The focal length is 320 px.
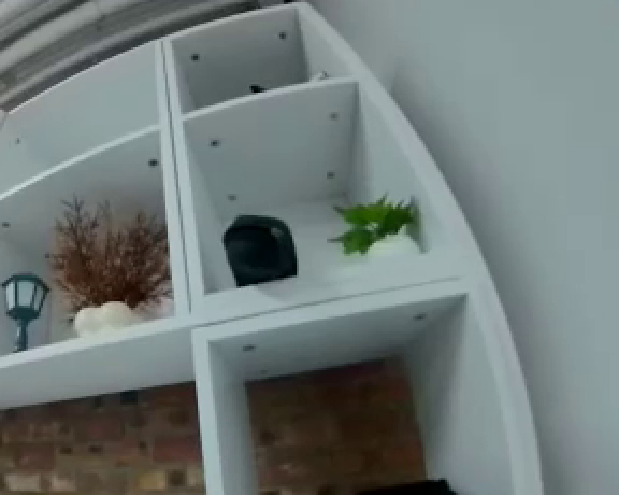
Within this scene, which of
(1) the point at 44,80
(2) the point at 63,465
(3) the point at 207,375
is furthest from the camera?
(1) the point at 44,80

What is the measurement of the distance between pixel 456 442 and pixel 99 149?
0.617 metres

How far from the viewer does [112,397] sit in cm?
51.3

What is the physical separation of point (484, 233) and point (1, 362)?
755 millimetres

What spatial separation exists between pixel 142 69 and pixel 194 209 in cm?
48.0

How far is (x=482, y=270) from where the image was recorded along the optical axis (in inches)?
13.04

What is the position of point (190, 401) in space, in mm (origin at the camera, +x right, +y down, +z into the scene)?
(-211, 280, 523)

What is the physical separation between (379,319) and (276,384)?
11.97 inches

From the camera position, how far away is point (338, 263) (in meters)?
0.602

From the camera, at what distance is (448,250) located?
1.131 feet

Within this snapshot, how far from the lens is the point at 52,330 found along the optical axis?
44.3 centimetres

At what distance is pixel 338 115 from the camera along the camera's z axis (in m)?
0.533

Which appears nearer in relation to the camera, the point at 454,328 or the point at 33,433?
the point at 454,328

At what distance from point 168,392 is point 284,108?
528mm

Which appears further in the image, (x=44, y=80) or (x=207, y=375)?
(x=44, y=80)

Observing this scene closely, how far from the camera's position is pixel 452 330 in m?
0.348

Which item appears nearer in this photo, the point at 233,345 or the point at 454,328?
the point at 233,345

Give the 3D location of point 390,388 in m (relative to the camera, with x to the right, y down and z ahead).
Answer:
(0.154, 0.237, 0.560)

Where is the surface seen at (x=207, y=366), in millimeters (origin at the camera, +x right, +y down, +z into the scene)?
(-90, 107, 273)

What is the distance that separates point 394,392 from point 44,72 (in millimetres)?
1570

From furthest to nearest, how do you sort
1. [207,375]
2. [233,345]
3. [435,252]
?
1. [435,252]
2. [233,345]
3. [207,375]

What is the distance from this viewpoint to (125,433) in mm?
476

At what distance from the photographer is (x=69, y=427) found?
468 millimetres
